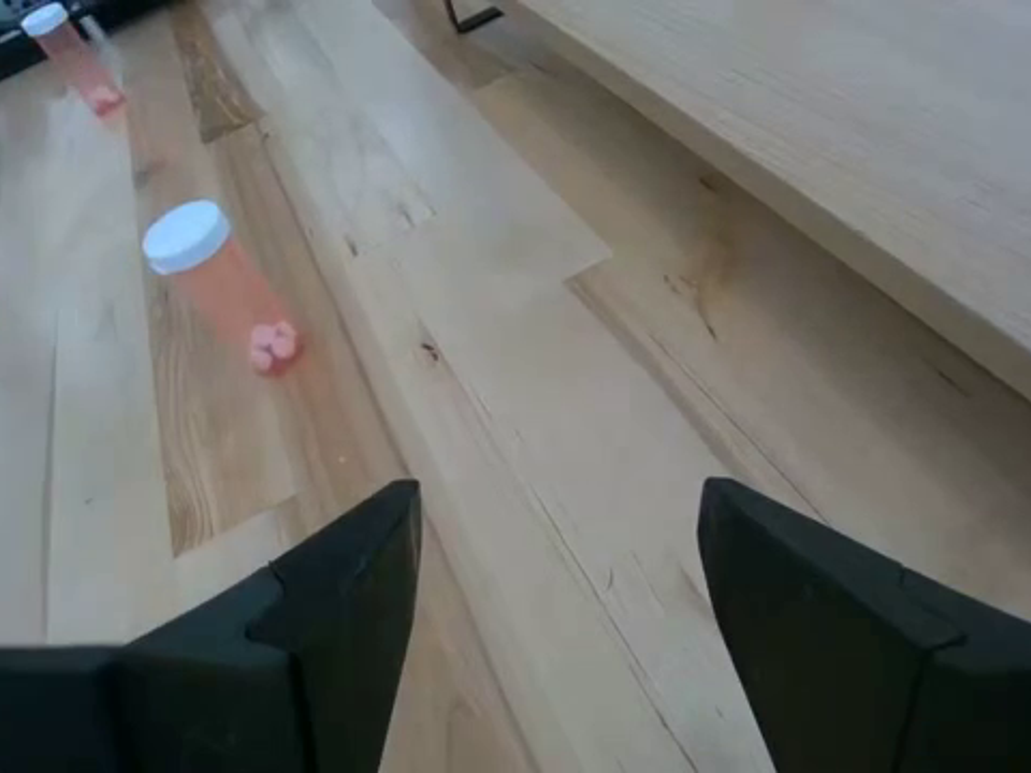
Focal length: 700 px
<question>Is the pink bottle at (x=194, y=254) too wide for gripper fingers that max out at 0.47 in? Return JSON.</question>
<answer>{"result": true}</answer>
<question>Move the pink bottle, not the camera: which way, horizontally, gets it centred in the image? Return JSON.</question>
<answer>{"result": "right"}</answer>
